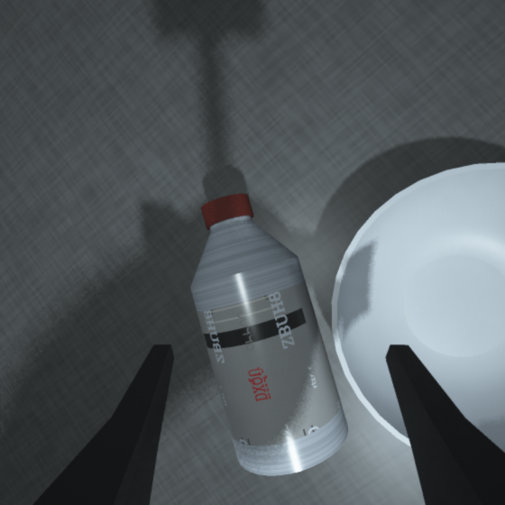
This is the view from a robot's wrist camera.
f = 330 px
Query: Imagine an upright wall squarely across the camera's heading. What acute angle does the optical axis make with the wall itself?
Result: 11 degrees
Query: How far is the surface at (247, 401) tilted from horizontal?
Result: 17 degrees
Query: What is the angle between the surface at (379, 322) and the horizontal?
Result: 33 degrees
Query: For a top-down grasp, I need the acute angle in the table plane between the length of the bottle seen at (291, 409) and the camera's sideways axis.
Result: 74 degrees
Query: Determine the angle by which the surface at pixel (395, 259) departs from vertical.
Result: 57 degrees
